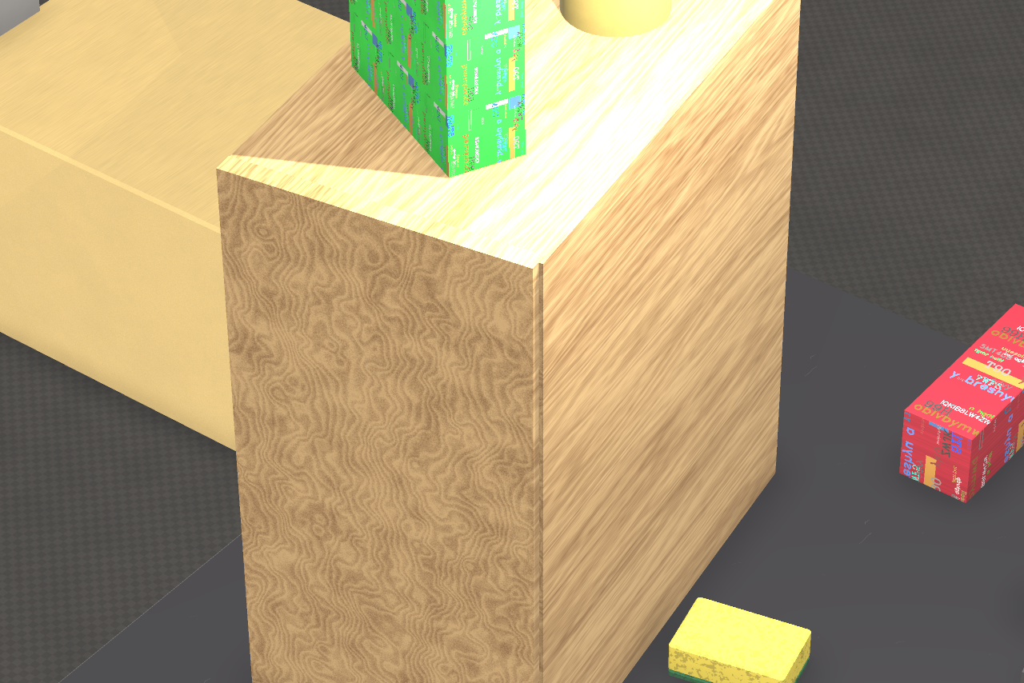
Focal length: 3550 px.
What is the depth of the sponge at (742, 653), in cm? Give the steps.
Actual size ~ 11.0 cm
Endpoints: (675, 633), (802, 671)
Apparent size = sqrt((802 - 675)**2 + (671 - 633)**2) = 133 px
Depth = focal length * actual size / apparent size = 3550 * 11.0 / 133 = 293.6 cm
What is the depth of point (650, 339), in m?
2.776
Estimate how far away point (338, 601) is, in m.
2.836
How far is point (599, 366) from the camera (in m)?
2.693
